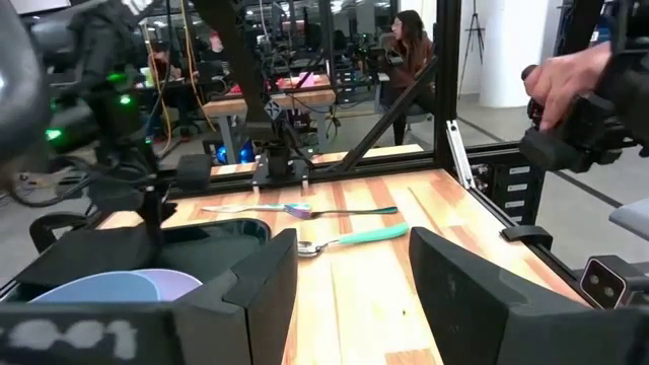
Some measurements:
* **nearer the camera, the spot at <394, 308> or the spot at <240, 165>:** the spot at <394, 308>
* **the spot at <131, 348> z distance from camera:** 1.4 inches
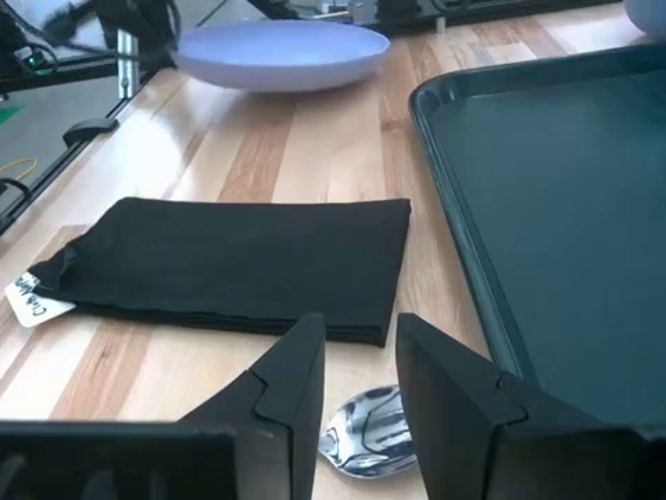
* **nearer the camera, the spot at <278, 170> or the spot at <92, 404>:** the spot at <92, 404>
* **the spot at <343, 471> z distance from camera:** 7.2 inches
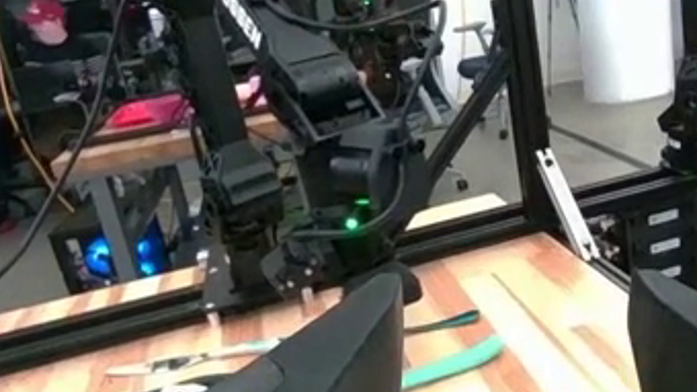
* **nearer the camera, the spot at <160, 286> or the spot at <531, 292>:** the spot at <531, 292>
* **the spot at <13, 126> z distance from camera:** 147.1 inches
